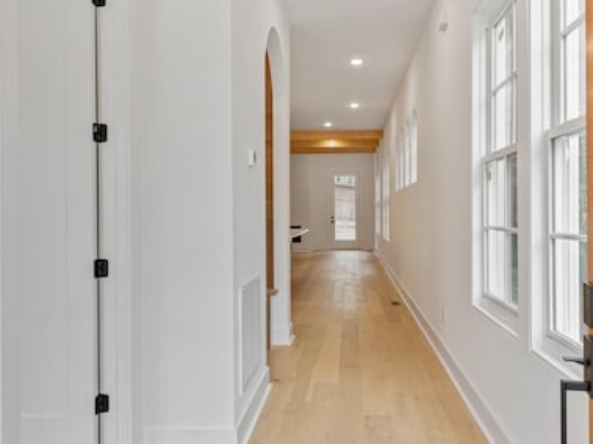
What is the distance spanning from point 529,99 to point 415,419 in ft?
5.90

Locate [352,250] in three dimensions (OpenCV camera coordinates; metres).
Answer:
(1.52, 0.77, 15.17)

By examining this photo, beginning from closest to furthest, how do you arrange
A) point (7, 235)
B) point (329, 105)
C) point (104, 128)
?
1. point (7, 235)
2. point (104, 128)
3. point (329, 105)

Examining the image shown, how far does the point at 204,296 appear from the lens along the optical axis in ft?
8.70

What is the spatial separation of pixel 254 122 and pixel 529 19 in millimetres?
1649

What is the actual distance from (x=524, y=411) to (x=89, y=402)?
5.89 feet

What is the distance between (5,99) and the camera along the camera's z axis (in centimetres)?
147

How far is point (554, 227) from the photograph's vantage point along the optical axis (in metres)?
2.12

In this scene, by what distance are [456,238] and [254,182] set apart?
1.42 m

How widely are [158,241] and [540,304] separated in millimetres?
1673

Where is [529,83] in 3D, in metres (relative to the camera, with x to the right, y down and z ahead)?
(0.92, -0.55, 2.17)

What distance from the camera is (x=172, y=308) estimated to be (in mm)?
2679

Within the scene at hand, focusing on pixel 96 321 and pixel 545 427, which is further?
pixel 96 321

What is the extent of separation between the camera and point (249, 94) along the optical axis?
312cm

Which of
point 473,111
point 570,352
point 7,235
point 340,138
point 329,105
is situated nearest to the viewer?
point 7,235

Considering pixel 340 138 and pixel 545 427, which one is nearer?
pixel 545 427

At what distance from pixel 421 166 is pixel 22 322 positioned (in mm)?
3909

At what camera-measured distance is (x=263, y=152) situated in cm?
373

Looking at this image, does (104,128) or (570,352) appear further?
(104,128)

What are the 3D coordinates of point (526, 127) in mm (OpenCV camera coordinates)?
(923, -380, 2202)

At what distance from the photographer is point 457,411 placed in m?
3.13

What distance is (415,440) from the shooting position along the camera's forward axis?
9.08 ft

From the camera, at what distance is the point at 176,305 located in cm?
268
